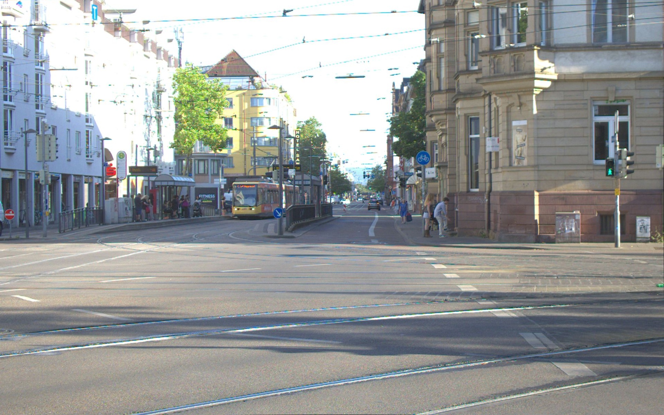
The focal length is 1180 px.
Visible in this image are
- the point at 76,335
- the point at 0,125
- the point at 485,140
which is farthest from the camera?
the point at 0,125

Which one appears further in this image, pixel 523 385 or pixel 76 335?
pixel 76 335

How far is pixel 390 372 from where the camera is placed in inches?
400

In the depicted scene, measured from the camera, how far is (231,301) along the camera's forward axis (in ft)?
54.8

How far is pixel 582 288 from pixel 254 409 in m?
11.6

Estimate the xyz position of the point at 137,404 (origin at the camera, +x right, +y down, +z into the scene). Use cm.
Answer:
(-141, 146, 865)

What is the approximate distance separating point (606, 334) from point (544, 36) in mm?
26785

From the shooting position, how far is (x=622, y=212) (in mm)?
38665

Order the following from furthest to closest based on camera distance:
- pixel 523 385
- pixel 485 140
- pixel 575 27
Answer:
pixel 485 140
pixel 575 27
pixel 523 385

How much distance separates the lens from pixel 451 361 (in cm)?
1069

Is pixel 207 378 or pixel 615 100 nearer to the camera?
pixel 207 378

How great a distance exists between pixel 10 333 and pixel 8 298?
449 cm

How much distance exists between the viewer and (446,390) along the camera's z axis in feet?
30.3

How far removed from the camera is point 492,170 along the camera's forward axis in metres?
45.4

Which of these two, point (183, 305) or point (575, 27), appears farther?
point (575, 27)

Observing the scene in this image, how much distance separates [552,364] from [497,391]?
1.64m

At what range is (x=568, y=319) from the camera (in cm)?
1399

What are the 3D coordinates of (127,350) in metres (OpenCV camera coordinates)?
(-2.01, 1.45, 11.75)

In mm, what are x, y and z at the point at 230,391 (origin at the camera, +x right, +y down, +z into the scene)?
(-769, 1441, 9128)

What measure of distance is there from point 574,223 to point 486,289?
66.2 feet

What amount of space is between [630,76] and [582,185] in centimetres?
381

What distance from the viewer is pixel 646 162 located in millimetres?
38431

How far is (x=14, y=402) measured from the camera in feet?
28.3
